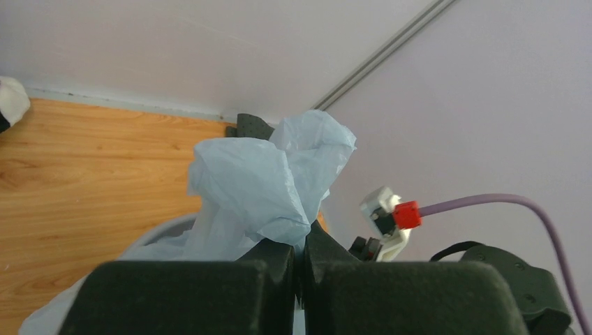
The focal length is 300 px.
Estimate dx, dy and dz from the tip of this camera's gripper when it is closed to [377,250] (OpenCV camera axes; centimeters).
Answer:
(7.3, 5.7, 13.6)

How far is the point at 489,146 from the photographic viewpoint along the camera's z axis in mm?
653

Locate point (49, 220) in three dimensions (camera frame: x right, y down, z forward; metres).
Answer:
(-0.387, 0.076, 0.458)

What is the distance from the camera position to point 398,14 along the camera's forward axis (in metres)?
0.710

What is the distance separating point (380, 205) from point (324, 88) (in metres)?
0.693

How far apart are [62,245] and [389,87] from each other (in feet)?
2.561

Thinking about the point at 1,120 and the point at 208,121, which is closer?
the point at 1,120

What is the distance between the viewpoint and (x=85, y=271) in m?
0.458

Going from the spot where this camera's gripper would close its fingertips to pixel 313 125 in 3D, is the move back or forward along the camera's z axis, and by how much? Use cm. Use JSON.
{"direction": "back", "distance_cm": 2.8}

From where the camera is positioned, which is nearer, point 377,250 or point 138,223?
point 377,250

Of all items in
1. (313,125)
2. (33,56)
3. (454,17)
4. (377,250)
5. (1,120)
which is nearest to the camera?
(313,125)

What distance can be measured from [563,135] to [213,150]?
705 millimetres

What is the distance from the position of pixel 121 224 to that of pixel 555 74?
0.855 m

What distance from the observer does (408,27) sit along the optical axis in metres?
0.745

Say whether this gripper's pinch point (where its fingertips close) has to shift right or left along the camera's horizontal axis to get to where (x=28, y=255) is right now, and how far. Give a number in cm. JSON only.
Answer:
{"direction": "left", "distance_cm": 38.8}

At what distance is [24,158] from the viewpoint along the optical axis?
476 millimetres

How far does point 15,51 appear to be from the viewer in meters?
0.472

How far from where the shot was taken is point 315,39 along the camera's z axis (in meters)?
0.690

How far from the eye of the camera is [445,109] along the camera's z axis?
717 millimetres

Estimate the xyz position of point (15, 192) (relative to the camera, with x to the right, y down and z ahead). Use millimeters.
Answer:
(-430, 34, 448)

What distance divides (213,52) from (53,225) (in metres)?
0.417

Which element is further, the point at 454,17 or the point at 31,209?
the point at 454,17

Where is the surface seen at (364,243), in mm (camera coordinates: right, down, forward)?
(63, 72, 300)

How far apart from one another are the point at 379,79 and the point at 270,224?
0.818 m

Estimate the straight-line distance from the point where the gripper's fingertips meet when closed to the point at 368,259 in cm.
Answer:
16.0

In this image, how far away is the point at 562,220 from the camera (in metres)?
0.568

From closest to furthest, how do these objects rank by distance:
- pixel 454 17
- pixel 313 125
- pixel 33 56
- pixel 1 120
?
pixel 313 125, pixel 1 120, pixel 33 56, pixel 454 17
